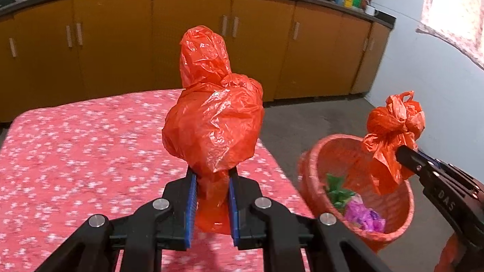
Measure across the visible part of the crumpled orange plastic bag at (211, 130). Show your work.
Real span ≈ 5.1 cm
Endpoints: (165, 121), (257, 139)
Apparent span = √((257 - 165)² + (139 - 121)²) = 94 px
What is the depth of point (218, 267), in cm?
19.4
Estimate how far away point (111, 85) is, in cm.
98.8
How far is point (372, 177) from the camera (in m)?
0.158
